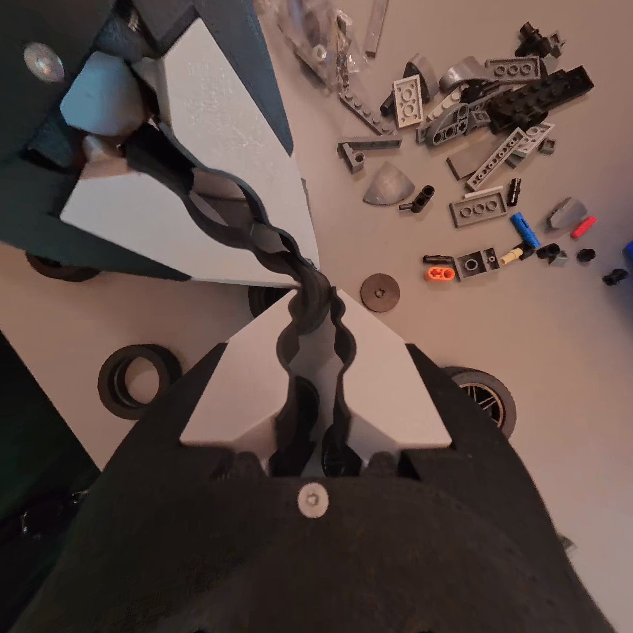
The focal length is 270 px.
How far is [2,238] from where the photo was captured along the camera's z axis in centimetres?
7.2

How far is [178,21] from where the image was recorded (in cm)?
6.3

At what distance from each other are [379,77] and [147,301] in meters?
0.210

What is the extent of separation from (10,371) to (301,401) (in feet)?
0.879

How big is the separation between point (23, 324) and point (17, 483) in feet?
0.466

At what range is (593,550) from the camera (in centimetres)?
15.1

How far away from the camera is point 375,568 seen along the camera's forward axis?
0.136 ft

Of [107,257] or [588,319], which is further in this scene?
[588,319]

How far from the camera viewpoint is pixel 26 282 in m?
0.172

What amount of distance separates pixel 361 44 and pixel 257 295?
183 mm

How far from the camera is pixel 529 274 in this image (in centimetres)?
16.3

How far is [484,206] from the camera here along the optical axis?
16.3 cm

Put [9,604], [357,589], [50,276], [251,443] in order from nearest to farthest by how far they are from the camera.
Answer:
[357,589], [251,443], [50,276], [9,604]

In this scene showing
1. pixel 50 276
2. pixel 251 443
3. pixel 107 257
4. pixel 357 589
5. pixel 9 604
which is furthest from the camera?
pixel 9 604

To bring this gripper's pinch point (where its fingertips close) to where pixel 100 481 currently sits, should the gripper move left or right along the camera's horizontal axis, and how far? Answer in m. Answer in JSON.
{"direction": "left", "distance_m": 0.046}

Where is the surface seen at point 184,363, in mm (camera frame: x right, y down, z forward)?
(-83, 29, 166)

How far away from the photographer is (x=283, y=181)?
0.098 m

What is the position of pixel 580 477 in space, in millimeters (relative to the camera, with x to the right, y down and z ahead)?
(153, 93, 154)

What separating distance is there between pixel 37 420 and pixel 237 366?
27.5cm

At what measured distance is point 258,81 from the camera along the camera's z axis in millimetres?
77

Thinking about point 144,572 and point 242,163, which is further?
point 242,163

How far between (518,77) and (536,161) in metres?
0.056

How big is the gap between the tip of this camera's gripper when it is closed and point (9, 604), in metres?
0.337

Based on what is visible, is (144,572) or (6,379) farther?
(6,379)

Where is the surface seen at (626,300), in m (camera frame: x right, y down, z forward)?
(0.186, -0.009, 0.159)

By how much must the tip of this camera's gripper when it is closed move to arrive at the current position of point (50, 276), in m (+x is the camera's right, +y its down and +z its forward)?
(-0.158, -0.009, 0.005)

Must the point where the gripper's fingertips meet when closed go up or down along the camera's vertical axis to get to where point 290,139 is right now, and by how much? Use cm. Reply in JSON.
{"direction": "up", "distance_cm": 4.6}
